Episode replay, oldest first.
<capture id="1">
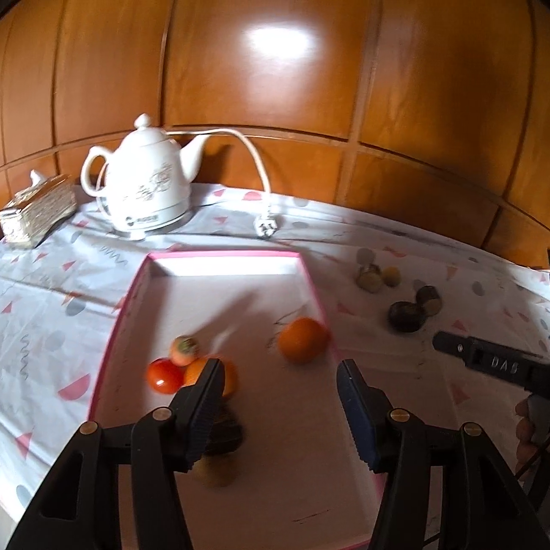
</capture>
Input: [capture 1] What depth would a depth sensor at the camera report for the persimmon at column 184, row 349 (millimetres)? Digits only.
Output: 169
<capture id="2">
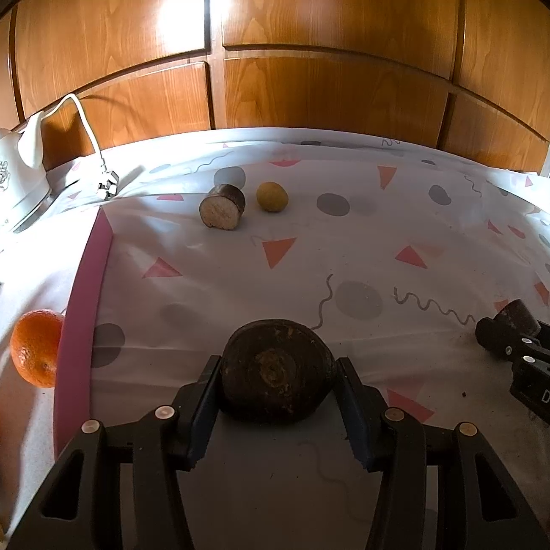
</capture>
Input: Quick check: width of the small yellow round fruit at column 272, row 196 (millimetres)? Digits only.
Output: 27
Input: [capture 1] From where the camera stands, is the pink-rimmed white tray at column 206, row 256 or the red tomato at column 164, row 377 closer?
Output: red tomato
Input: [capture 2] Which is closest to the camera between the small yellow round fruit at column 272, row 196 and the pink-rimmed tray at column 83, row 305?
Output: pink-rimmed tray
